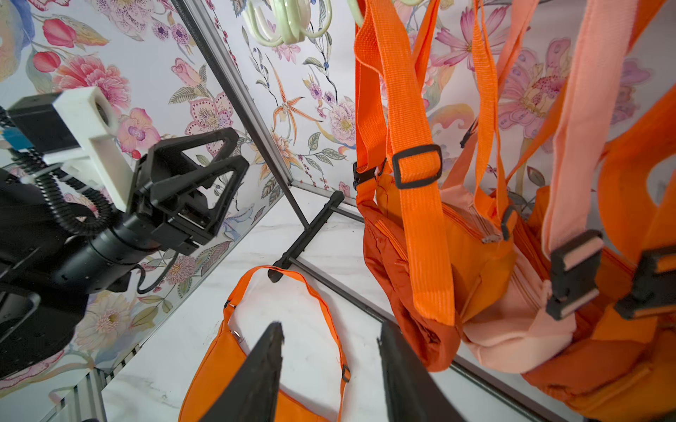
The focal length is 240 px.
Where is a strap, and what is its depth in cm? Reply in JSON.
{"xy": [240, 289], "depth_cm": 59.3}
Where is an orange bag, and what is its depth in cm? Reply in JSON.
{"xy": [224, 359], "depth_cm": 48.3}
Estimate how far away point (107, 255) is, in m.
0.22
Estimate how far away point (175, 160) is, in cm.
25.2
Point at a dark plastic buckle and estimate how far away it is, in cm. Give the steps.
Pixel: (426, 148)
Endpoints: (415, 147), (420, 186)
Apparent span = √((420 − 415)² + (186 − 147)²) = 39 px
Real span ≈ 3.0 cm
Depth = focal length × real span / apparent span = 240 × 3.0 / 39 = 18.5 cm
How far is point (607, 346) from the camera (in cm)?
20.5
